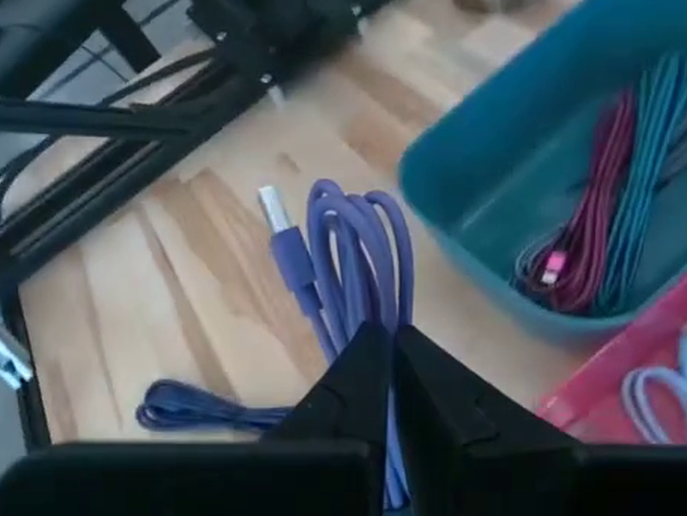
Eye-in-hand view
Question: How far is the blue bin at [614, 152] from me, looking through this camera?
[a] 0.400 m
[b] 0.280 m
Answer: b

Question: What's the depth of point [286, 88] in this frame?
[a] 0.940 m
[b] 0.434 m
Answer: b

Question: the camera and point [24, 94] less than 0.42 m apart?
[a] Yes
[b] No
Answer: b

